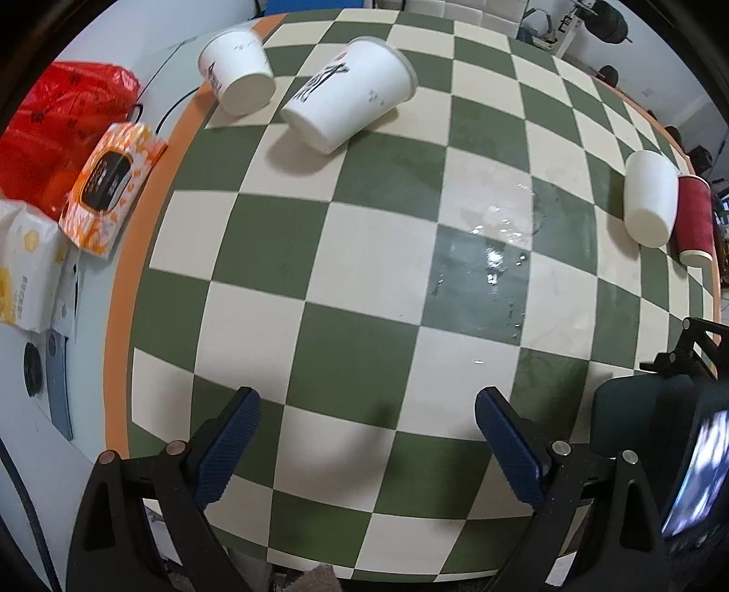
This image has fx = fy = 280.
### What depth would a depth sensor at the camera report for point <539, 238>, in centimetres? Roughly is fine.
19 centimetres

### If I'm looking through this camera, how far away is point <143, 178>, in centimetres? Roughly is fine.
20 centimetres

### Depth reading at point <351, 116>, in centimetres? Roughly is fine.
16 centimetres

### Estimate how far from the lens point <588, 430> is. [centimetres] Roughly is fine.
18 centimetres

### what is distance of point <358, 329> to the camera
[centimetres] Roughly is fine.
19 centimetres

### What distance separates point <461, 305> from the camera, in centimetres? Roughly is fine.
19 centimetres

